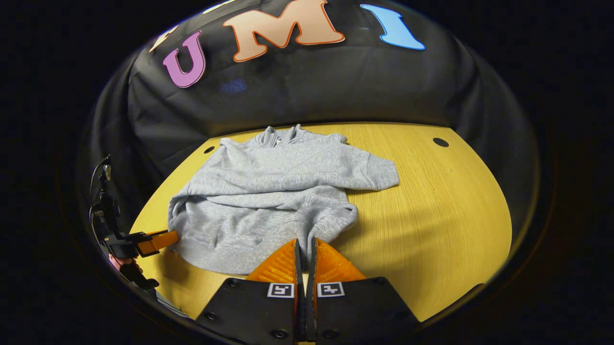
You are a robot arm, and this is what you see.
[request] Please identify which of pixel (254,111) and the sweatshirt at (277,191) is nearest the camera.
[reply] The sweatshirt at (277,191)
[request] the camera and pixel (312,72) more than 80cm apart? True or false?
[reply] False
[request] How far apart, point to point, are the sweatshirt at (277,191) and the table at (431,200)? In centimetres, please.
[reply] 28.0cm
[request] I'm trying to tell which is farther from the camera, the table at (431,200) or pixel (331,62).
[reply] Pixel (331,62)
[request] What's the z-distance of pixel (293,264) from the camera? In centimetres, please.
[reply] 9.4cm
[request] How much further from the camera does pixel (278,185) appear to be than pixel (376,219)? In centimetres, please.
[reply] 3.4cm
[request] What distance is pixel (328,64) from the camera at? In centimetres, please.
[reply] 34.1cm
